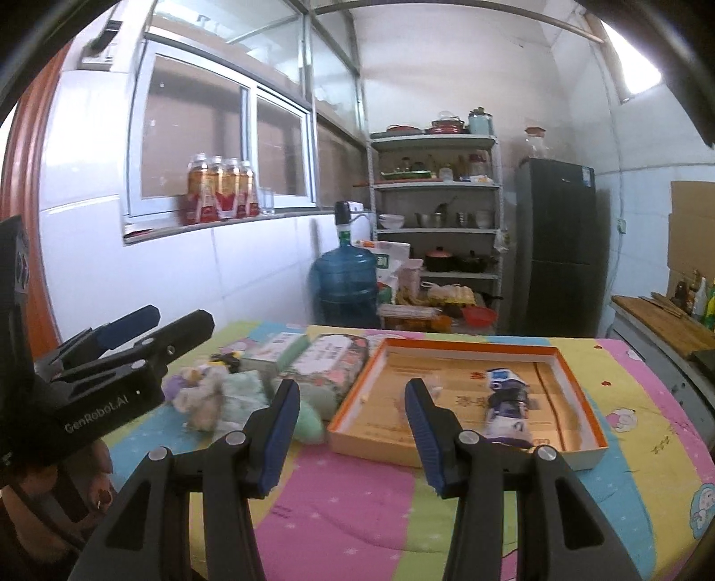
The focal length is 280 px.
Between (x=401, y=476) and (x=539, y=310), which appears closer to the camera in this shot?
(x=401, y=476)

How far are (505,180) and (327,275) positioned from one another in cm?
183.1

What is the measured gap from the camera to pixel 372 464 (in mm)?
249

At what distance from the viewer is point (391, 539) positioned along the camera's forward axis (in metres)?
0.16

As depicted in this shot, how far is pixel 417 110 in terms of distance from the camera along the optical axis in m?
1.89

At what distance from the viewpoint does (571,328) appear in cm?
163.3

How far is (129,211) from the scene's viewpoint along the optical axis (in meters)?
0.43

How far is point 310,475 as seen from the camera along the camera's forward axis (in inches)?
9.48

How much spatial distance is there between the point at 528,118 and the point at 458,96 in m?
0.67

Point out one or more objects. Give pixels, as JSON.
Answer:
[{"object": "tray", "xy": [581, 442]}]

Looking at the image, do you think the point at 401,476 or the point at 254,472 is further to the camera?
the point at 401,476

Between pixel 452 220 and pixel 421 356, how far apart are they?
200.7 centimetres

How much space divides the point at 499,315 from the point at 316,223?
1.80 meters

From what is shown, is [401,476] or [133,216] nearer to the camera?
[401,476]

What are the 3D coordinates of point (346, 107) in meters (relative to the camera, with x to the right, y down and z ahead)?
(-0.057, -1.697, 1.814)

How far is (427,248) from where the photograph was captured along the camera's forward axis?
2226mm

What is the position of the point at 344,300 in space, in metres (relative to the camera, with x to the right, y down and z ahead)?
(-0.039, -0.048, 1.176)

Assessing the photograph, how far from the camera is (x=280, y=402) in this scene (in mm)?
97
